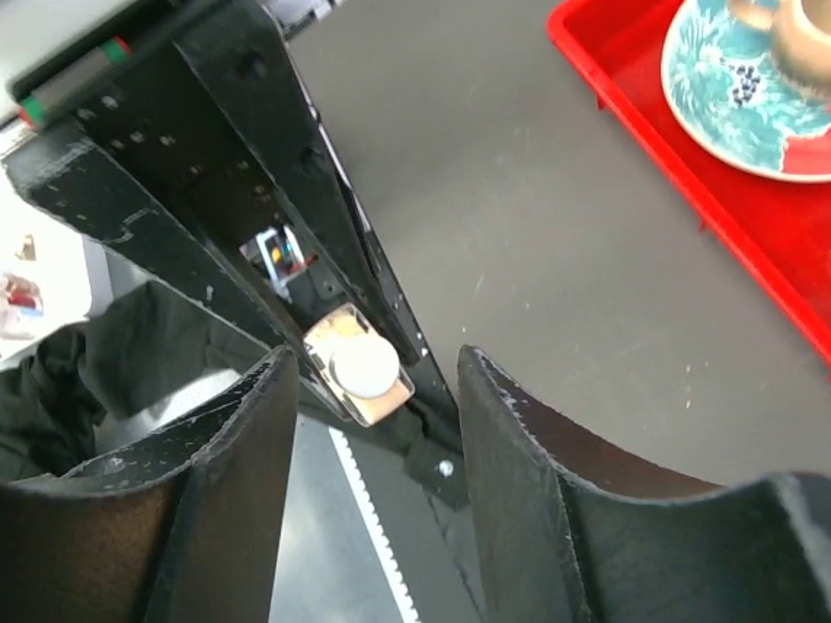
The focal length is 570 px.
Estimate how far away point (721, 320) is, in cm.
46.5
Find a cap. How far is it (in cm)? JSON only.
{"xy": [366, 366], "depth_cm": 16.6}
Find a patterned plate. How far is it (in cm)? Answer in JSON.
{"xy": [742, 63], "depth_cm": 48.2}
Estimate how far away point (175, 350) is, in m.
0.651
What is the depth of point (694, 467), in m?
0.451
